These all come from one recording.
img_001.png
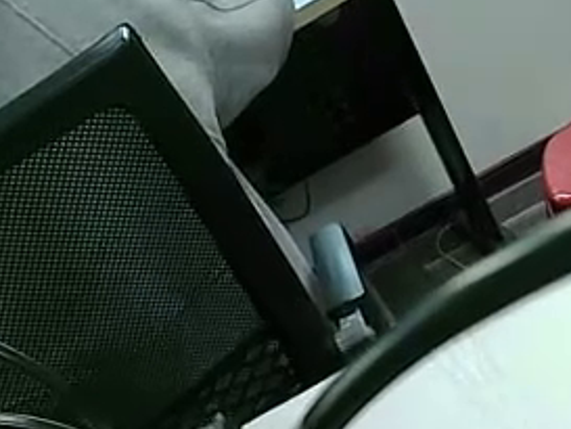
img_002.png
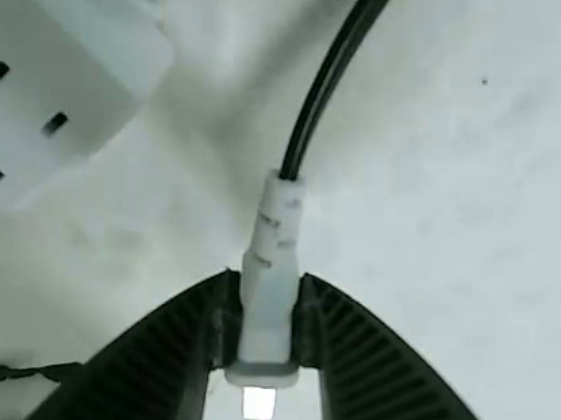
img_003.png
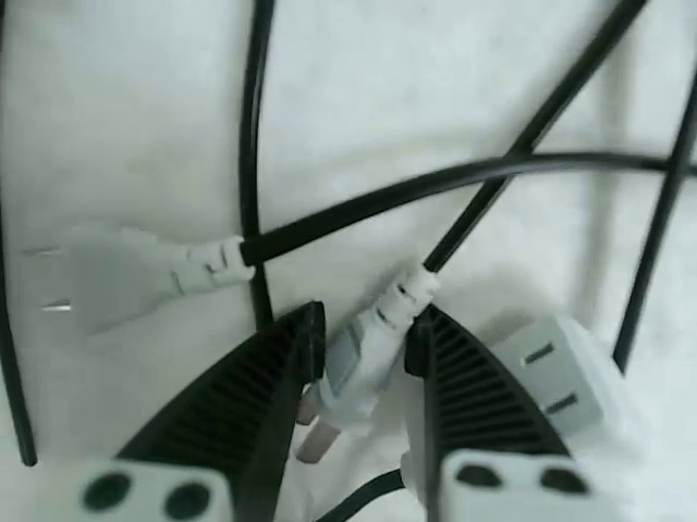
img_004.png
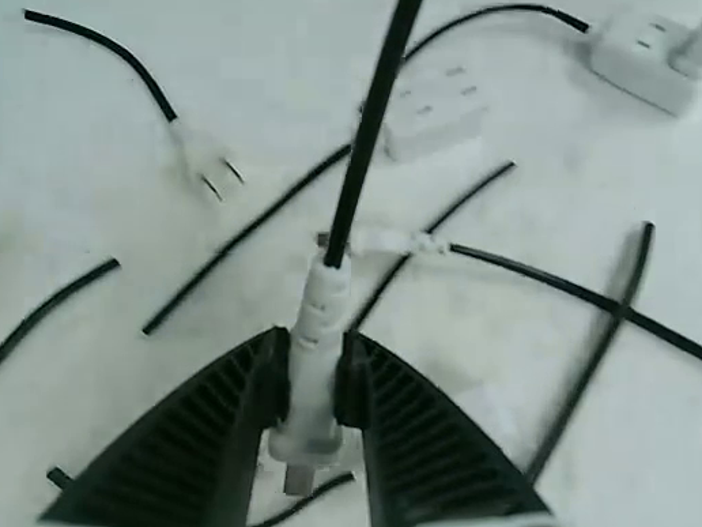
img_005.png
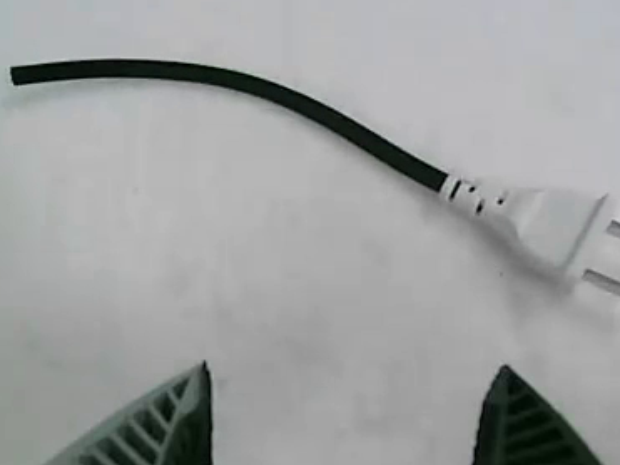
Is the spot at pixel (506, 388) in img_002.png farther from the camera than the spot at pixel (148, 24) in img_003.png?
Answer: Yep
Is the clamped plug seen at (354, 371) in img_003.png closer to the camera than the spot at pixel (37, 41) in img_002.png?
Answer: Nope
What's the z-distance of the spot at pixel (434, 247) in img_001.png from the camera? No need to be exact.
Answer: 7 feet
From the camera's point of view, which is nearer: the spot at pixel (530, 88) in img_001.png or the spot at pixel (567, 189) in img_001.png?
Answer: The spot at pixel (567, 189) in img_001.png
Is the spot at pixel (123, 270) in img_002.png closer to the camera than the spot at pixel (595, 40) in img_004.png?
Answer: Yep
